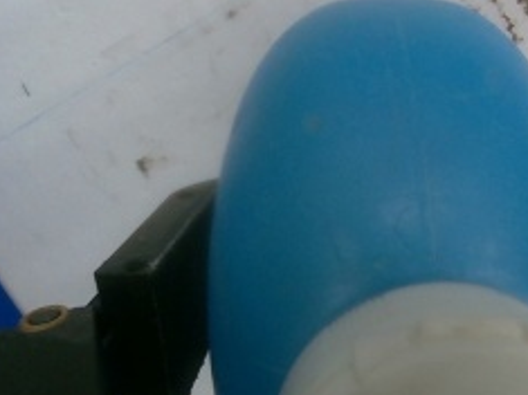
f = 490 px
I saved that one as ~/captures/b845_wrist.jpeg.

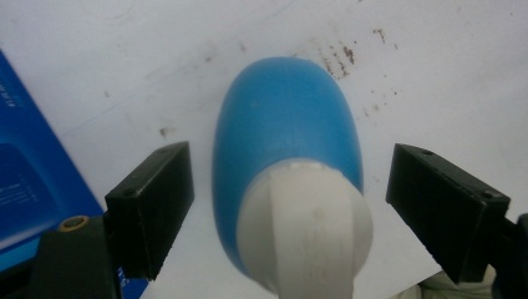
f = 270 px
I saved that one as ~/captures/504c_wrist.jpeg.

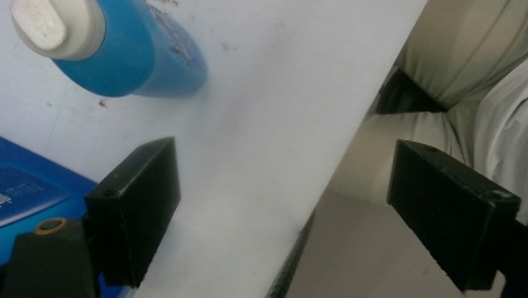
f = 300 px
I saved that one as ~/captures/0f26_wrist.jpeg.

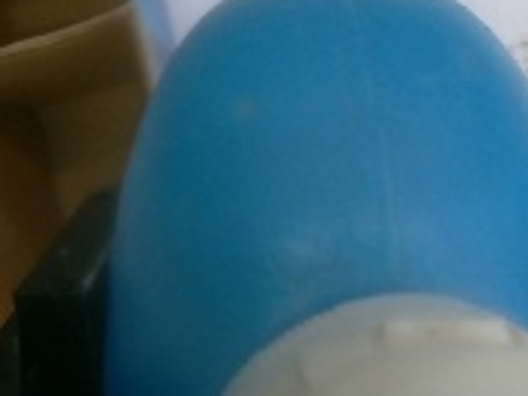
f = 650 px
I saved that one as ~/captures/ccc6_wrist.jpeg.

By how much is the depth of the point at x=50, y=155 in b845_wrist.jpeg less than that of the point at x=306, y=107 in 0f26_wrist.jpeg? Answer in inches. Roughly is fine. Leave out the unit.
3
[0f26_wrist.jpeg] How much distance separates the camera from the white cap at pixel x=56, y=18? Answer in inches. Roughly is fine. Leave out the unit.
4
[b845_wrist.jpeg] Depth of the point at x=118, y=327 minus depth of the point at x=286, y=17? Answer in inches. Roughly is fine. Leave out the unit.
-5
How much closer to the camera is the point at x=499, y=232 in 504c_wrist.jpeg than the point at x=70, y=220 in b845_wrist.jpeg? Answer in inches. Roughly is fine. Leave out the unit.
7
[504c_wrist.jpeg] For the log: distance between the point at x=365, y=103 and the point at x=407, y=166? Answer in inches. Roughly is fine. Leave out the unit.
7
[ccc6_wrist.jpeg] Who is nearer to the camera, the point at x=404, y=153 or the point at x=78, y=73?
point at x=404, y=153
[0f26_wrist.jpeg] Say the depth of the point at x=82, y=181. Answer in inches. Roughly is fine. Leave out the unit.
12
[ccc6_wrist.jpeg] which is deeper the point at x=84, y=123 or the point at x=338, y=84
point at x=84, y=123
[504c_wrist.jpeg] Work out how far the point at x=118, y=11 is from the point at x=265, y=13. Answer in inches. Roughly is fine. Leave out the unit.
5
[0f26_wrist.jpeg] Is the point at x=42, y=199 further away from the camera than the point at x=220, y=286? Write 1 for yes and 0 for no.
0
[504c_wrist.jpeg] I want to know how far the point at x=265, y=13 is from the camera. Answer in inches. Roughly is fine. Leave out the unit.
9
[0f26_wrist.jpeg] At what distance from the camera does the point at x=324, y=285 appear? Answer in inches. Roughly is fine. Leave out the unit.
38
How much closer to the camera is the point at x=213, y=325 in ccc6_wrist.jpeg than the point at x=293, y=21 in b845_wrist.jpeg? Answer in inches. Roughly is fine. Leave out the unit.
5
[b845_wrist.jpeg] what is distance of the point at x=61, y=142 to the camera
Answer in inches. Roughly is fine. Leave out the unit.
9
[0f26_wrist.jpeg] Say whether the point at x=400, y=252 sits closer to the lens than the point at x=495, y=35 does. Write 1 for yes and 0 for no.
0
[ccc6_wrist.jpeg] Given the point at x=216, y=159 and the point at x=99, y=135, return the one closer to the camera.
point at x=216, y=159
